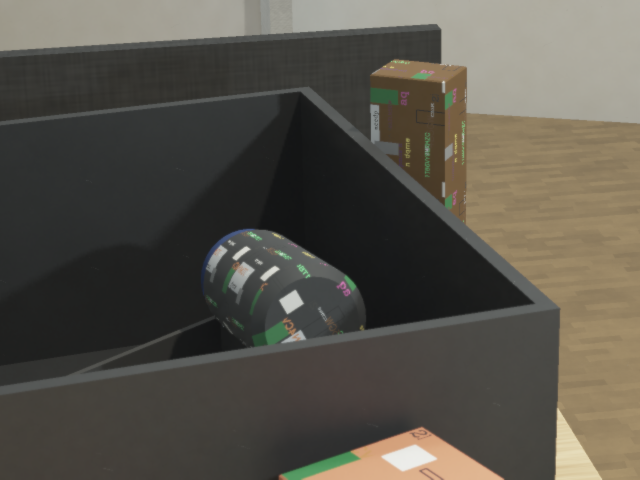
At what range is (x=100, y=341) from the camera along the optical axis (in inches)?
46.18

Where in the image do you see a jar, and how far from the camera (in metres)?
(277,291), 0.915 metres

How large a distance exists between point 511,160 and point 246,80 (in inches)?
101.07

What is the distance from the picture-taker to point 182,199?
1156 mm

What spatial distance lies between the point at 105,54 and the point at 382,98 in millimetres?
375

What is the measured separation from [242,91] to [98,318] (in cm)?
29.6

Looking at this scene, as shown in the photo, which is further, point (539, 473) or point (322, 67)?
point (322, 67)

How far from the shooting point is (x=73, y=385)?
74.6 cm

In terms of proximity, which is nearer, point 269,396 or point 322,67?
point 269,396

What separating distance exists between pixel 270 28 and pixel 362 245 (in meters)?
3.025

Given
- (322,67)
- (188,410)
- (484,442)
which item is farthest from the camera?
(322,67)

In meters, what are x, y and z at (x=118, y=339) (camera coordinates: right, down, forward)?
(-0.137, 0.068, 1.177)

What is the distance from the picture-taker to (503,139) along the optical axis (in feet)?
13.290

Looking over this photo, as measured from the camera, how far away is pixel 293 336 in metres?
0.921

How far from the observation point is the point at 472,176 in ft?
12.504

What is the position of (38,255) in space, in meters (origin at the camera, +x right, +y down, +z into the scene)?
(-0.186, 0.010, 1.138)

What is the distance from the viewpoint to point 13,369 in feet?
3.776

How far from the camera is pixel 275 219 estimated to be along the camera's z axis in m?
1.181
